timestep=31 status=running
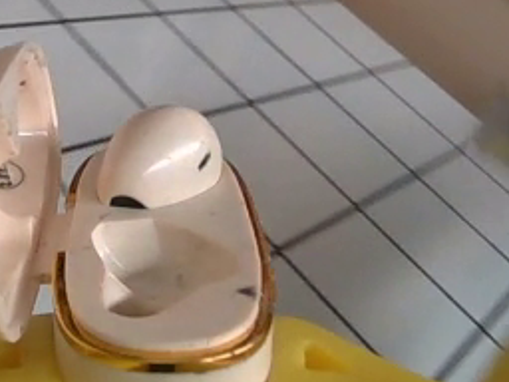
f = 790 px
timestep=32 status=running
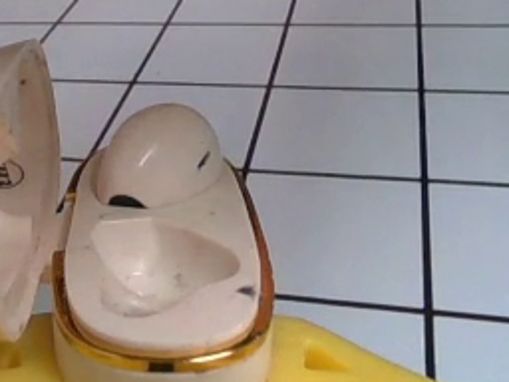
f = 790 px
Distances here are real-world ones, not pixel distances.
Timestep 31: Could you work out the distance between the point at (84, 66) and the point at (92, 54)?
17 millimetres.
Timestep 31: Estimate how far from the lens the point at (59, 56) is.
460 millimetres.
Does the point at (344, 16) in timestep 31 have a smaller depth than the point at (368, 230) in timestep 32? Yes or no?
No.
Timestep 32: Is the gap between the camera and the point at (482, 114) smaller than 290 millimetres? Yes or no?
No.
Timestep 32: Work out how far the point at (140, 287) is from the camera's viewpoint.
81 millimetres.
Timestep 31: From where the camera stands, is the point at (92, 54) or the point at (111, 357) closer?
The point at (111, 357).
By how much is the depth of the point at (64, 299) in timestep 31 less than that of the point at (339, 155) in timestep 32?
401 millimetres.
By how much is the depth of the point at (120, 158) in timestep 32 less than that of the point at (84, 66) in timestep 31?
374 millimetres.
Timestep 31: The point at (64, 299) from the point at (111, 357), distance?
11 millimetres.
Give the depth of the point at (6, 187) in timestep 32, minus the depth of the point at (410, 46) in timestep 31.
-762 millimetres.
